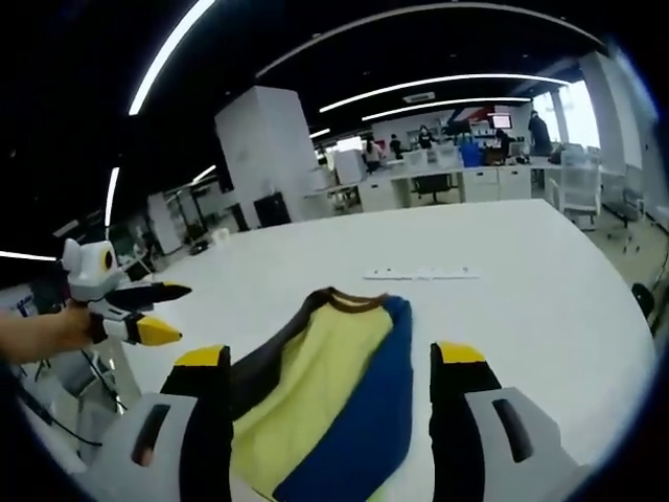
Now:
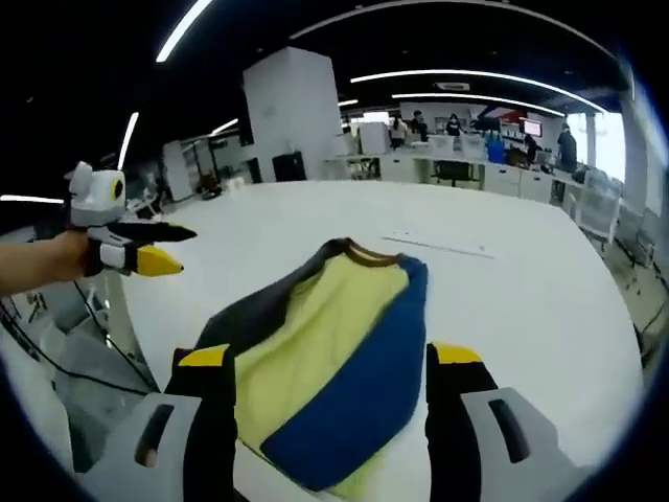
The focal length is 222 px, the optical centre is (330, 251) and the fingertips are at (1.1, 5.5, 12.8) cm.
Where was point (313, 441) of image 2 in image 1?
[317, 485]
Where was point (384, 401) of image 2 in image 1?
[379, 442]
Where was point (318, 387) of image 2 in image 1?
[316, 439]
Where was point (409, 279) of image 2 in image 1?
[393, 321]
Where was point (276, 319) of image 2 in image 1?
[271, 378]
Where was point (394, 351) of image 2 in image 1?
[385, 396]
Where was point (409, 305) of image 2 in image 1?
[395, 348]
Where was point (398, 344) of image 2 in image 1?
[388, 388]
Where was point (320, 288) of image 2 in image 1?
[308, 342]
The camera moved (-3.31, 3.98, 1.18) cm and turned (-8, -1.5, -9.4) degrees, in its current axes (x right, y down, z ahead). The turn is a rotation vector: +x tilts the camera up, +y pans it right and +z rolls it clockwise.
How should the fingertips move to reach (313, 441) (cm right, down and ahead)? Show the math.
Match in image 1: (317, 485)
Lens distortion: too large to triangulate
Depth by eye ≈ 16.6 cm
Right of the camera ≈ -1.7 cm
Down from the camera ≈ 19.6 cm
From the fingertips = (right, down, depth) − fingertips = (-1.7, 19.6, 16.6) − (1.1, 5.5, 12.8) = (-2.8, 14.1, 3.8) cm
Between the fingers? no
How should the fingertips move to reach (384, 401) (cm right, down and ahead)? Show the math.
Match in image 1: (379, 442)
Lens distortion: too large to triangulate
Depth by eye ≈ 19.3 cm
Right of the camera ≈ 5.7 cm
Down from the camera ≈ 16.0 cm
From the fingertips = (right, down, depth) − fingertips = (5.7, 16.0, 19.3) − (1.1, 5.5, 12.8) = (4.6, 10.5, 6.5) cm
Between the fingers? no
